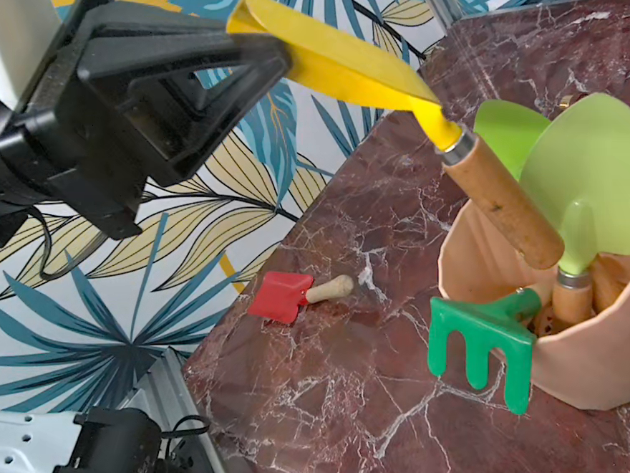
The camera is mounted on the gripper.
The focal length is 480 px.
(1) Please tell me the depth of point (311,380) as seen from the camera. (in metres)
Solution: 0.535 m.
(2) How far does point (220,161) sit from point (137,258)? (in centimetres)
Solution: 18.2 cm.
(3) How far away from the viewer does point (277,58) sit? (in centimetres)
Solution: 20.4 cm.
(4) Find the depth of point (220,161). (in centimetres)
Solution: 77.1 cm.
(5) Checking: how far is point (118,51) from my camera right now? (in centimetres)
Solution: 20.3 cm.
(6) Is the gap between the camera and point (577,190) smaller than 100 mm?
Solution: No.
